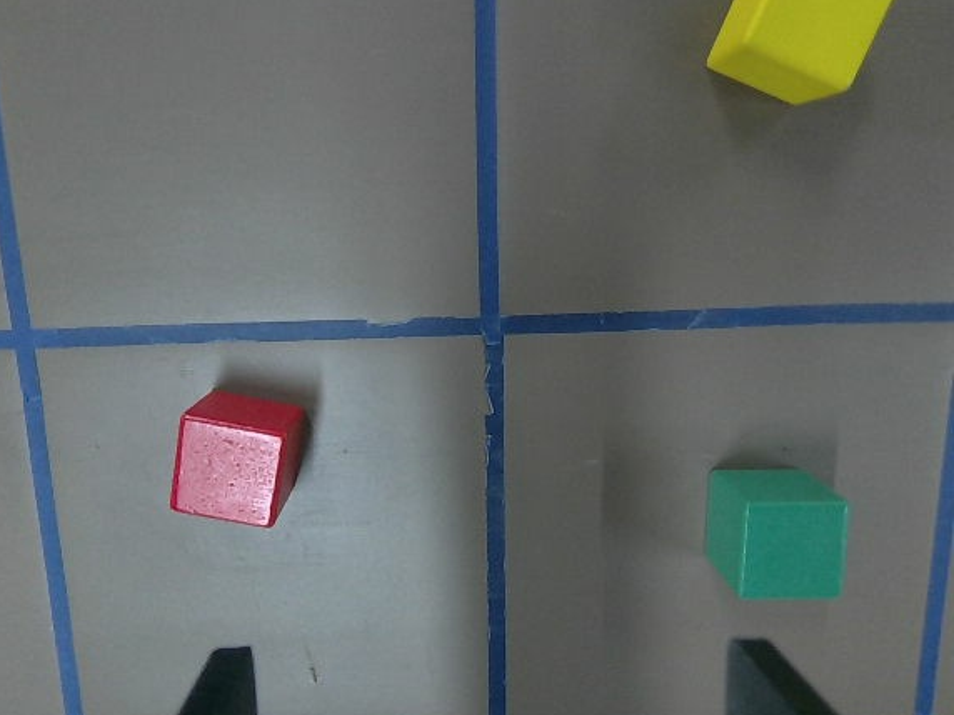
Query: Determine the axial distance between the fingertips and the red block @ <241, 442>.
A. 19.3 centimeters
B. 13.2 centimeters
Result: A
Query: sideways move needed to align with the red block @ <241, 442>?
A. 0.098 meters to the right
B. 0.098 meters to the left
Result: B
